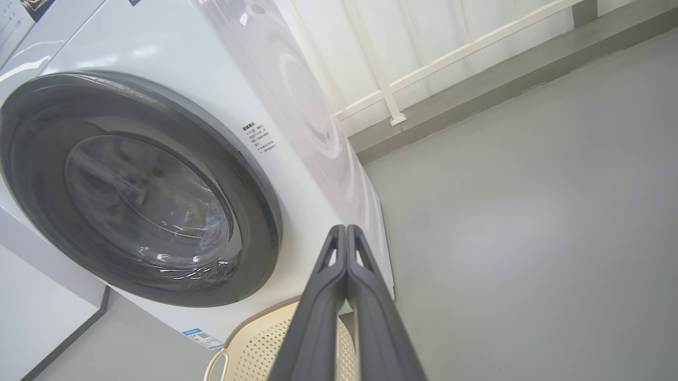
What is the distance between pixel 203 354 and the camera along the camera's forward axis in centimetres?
80.6

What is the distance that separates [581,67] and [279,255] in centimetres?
130.2

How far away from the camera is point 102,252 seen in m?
0.520

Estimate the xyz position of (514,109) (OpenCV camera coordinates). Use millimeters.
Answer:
(675, -387, 972)

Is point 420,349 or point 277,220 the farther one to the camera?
point 420,349

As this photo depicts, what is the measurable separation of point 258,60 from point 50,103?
0.922 feet

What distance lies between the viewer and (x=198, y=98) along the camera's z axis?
13.70 inches

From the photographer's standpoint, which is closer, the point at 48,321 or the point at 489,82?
the point at 489,82

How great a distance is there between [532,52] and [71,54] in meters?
1.498

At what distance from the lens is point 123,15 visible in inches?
11.59

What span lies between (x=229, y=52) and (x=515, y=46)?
1342 millimetres

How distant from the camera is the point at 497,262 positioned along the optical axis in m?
0.564

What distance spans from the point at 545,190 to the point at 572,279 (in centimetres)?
26.3

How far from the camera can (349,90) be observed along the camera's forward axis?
1223 millimetres

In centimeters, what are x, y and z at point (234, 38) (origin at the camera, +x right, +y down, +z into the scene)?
(-13.4, -22.5, 33.4)

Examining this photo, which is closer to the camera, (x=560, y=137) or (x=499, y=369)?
(x=499, y=369)

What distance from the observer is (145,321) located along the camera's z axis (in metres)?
1.160

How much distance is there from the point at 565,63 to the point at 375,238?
3.429ft

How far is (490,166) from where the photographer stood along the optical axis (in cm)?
80.7

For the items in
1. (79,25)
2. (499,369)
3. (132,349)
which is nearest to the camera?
(79,25)

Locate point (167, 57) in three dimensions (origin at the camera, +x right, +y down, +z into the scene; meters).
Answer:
(-0.214, -0.193, 0.320)

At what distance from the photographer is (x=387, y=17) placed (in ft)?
3.473

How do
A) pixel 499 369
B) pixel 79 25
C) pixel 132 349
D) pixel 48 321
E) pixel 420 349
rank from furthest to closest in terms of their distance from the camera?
pixel 48 321 > pixel 132 349 > pixel 420 349 > pixel 499 369 > pixel 79 25
